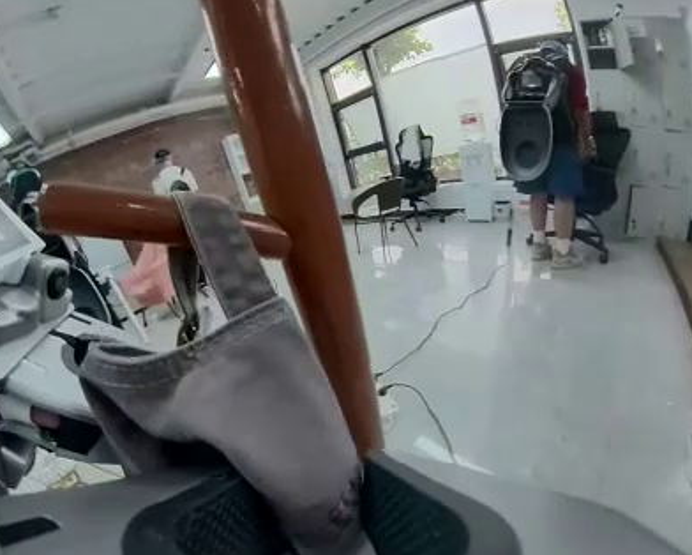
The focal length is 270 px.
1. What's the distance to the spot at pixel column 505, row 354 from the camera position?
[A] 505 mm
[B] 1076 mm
[B]
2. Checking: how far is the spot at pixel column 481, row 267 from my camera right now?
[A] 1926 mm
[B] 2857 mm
[A]
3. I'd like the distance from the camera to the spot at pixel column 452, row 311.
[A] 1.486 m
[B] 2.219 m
[A]
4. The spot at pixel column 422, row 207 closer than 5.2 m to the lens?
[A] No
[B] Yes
[B]
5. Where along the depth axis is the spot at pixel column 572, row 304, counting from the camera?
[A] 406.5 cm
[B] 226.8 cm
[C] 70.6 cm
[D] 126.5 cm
[D]
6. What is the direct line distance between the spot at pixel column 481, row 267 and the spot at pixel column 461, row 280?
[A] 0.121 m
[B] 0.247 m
[B]
